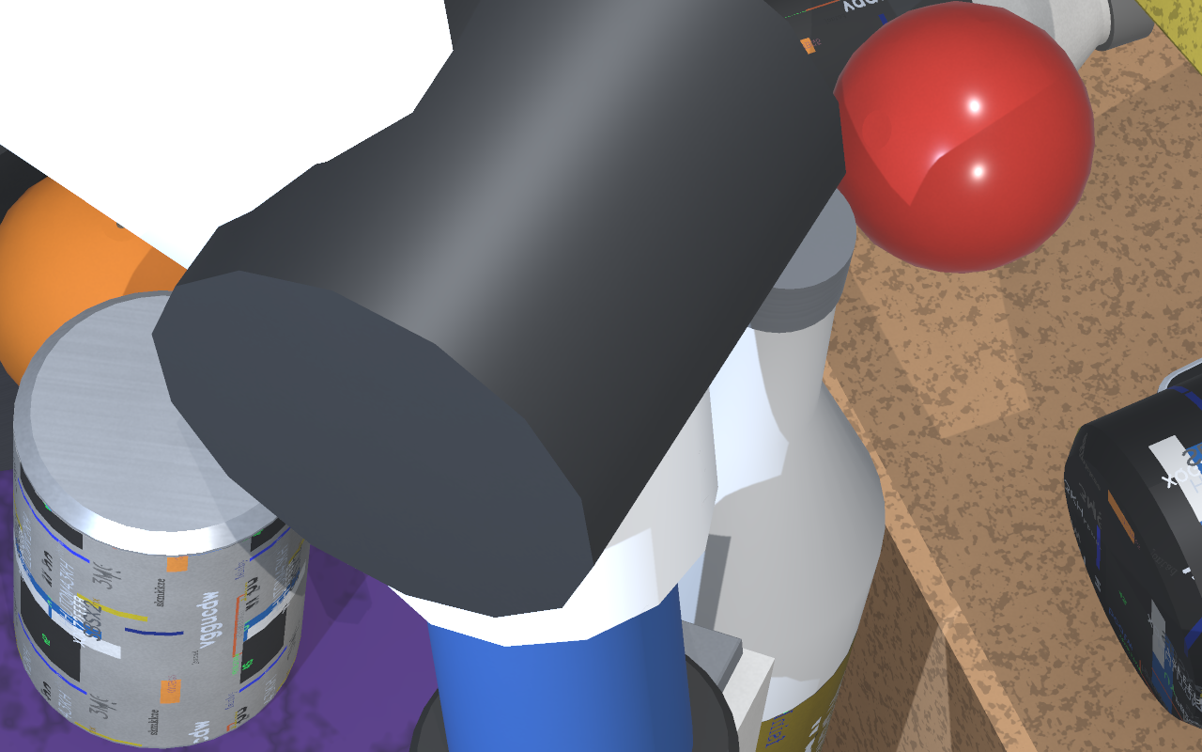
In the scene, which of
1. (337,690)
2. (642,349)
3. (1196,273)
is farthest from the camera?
(1196,273)

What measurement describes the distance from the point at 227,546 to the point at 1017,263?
0.285 m

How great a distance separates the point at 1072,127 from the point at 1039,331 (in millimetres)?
94

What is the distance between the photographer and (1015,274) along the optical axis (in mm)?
1370

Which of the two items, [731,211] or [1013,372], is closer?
[731,211]

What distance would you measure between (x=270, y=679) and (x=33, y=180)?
0.504 ft

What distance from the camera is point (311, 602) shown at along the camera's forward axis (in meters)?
1.299

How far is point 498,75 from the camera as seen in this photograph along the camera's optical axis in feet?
2.712

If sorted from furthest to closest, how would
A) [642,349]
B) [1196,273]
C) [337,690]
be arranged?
[1196,273] → [337,690] → [642,349]

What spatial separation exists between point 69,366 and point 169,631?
0.229 ft

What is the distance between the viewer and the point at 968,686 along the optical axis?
1171 mm

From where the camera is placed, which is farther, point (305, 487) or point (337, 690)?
point (337, 690)

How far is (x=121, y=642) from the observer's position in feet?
4.006

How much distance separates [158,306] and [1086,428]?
0.792 feet

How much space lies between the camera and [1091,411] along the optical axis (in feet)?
4.428

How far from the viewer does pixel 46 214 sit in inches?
50.38

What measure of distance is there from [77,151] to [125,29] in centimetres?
2.6

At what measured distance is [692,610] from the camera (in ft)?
3.558

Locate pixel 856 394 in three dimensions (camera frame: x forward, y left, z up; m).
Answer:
(1.345, -0.069, -0.005)

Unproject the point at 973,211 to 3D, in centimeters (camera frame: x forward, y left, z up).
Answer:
(127.6, -9.5, 4.2)

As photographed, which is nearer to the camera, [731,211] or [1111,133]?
[731,211]

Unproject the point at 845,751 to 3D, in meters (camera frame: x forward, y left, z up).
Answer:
(1.270, -0.062, -0.096)

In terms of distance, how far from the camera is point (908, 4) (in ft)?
4.395
